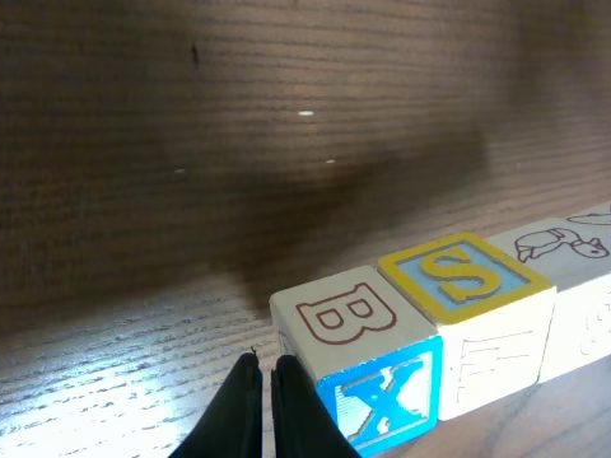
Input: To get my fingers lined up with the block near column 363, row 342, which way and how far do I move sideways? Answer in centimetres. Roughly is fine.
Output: right by 2 cm
